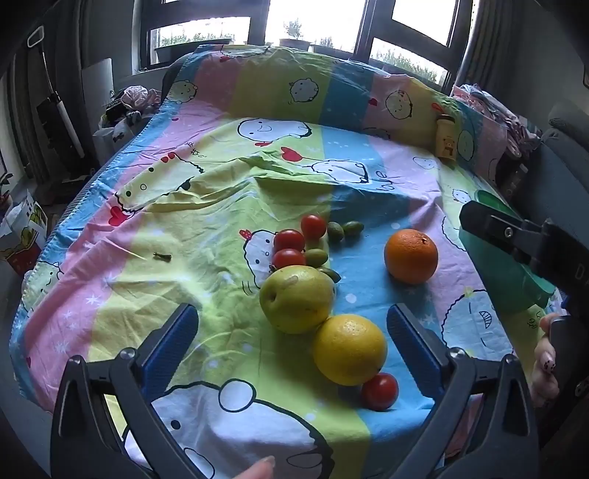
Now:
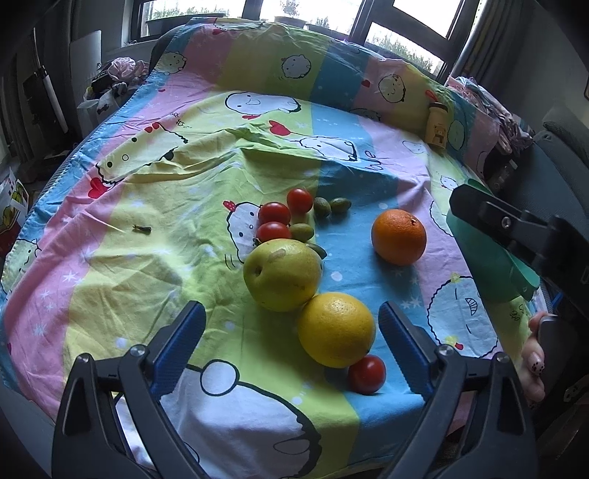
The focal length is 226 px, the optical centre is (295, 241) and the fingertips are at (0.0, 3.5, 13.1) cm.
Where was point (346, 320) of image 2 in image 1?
[357, 340]
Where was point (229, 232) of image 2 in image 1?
[245, 260]
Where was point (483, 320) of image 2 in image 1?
[497, 332]
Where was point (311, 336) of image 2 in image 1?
[325, 356]
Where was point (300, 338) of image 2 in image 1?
[315, 358]
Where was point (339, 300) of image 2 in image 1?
[350, 321]
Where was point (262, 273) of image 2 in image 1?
[276, 299]
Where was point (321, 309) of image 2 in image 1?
[333, 330]
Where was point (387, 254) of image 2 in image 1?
[400, 274]
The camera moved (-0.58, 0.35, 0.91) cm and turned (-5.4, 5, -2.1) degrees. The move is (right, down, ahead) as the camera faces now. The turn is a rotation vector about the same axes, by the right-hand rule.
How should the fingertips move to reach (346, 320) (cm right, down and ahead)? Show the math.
Match in image 1: (357, 340)
Lens distortion: too large to triangulate
Depth by eye: about 13.2 cm
Right of the camera: about 3.1 cm
Down from the camera: about 4.9 cm
Offset = (right, down, depth) - fingertips = (3.1, 4.9, 13.2) - (0.0, 3.5, 13.1) = (3.1, 1.4, 0.1) cm
Between the fingers? maybe
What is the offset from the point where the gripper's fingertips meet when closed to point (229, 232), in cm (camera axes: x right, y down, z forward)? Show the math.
Match in image 1: (245, 260)
Lens distortion: small
Corrected for the turn = (245, 260) rotated by (5.4, -5, 2.1) degrees = (224, 237)
Disparity in x = 224 - 229 = -5 px, too small to triangulate
Depth by eye: about 18.3 cm
Right of the camera: about -5.6 cm
Down from the camera: about -0.7 cm
Offset = (right, down, depth) - fingertips = (-5.6, -0.7, 18.3) - (0.0, 3.5, 13.1) = (-5.6, -4.2, 5.2) cm
Between the fingers? no
